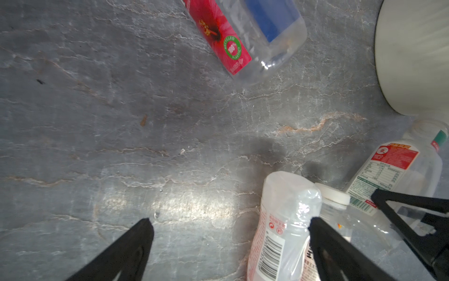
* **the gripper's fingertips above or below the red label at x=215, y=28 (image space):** below
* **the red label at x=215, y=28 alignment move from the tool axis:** left: 1cm, up: 10cm
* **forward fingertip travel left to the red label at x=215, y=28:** 8cm
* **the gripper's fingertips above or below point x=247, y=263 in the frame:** above
